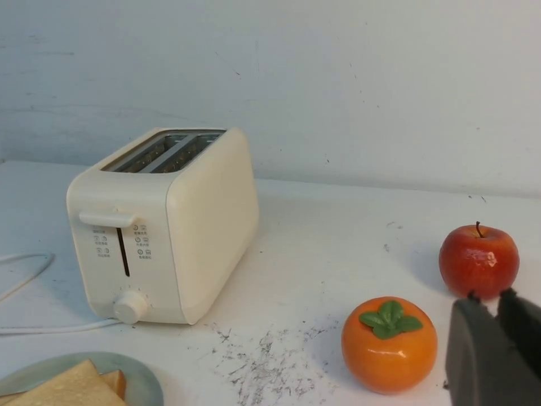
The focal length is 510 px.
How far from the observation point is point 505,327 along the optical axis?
9.5 centimetres

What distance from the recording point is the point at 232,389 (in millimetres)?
470

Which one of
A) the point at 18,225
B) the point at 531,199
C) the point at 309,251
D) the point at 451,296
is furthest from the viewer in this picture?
the point at 18,225

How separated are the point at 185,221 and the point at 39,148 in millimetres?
769

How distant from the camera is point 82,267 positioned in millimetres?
540

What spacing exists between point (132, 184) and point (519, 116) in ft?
1.769

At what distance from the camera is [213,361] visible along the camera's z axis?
0.507 metres

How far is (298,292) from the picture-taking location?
0.598 m

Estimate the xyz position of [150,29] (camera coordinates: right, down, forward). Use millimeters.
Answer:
(-204, -297, 888)

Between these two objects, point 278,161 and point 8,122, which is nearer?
point 278,161

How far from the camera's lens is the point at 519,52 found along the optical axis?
680 mm

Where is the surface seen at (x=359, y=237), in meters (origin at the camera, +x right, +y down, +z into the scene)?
(0.123, 0.048, 0.701)

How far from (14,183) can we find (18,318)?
541 millimetres

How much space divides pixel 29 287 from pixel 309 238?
37.9 cm

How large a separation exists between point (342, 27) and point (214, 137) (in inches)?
11.13

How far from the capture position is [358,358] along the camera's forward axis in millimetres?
426

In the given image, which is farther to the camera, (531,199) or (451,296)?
(531,199)

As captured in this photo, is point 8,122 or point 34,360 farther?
point 8,122

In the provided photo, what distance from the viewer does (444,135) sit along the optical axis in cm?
76.9

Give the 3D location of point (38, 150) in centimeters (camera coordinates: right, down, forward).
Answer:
(-50.0, -11.2, 113.0)

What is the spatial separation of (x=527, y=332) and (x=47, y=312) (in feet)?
2.064

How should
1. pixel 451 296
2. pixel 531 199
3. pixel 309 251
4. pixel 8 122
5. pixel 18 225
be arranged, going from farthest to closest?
pixel 8 122
pixel 18 225
pixel 531 199
pixel 309 251
pixel 451 296

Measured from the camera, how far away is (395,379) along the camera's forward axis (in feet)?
1.359
